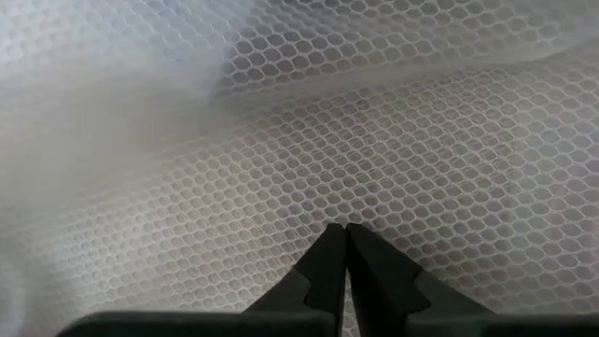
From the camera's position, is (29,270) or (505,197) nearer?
(505,197)

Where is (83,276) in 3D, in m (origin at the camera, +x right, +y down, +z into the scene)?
(-0.075, 0.038, 0.124)

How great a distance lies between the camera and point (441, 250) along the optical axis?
0.095 m

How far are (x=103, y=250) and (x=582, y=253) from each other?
14.7 centimetres

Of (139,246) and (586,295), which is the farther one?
(139,246)

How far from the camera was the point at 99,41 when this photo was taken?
11.9 cm

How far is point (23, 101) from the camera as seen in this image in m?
0.126

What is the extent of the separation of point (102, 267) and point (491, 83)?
0.450 ft

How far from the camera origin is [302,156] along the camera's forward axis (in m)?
0.105

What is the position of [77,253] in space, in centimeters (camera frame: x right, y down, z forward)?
(-7.8, 3.0, 12.5)

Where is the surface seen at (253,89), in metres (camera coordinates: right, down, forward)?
(-0.014, -0.024, 0.108)

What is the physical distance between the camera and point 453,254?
3.70 inches

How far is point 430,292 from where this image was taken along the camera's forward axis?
62 mm

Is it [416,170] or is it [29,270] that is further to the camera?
[29,270]

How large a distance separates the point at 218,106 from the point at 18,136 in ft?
0.245

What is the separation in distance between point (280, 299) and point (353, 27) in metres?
0.077

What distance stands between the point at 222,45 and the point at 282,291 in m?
0.079

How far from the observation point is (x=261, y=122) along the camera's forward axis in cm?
10.8

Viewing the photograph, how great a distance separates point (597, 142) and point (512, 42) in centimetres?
3.4

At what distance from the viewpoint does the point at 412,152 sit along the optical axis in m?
0.098

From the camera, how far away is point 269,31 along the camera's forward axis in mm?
107
